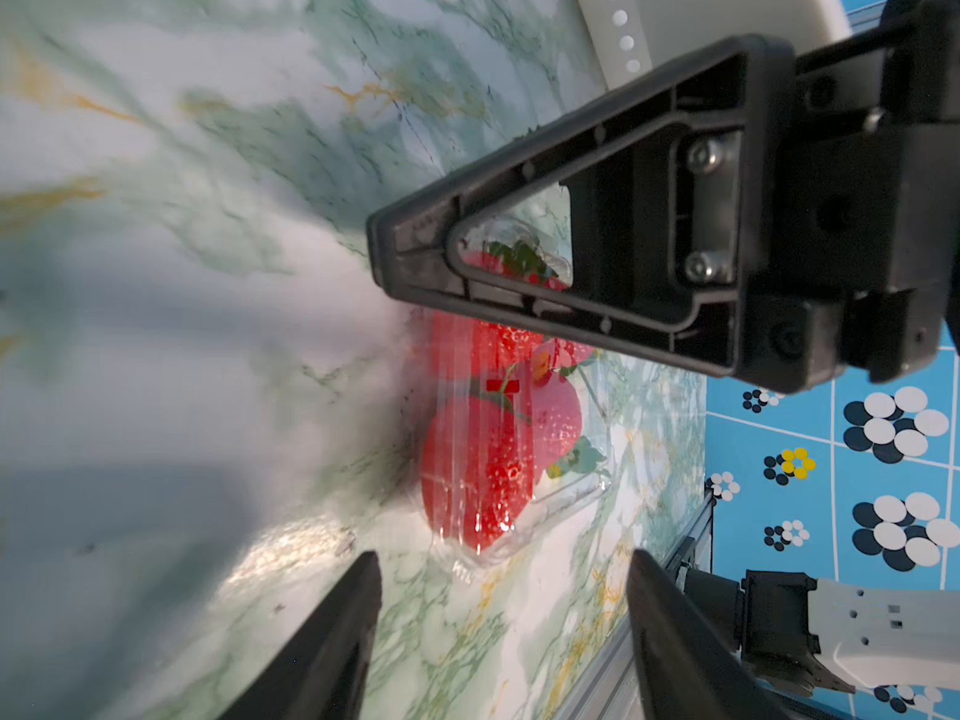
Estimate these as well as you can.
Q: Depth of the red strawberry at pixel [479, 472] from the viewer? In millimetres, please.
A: 127 mm.
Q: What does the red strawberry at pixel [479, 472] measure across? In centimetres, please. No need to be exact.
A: 4 cm.
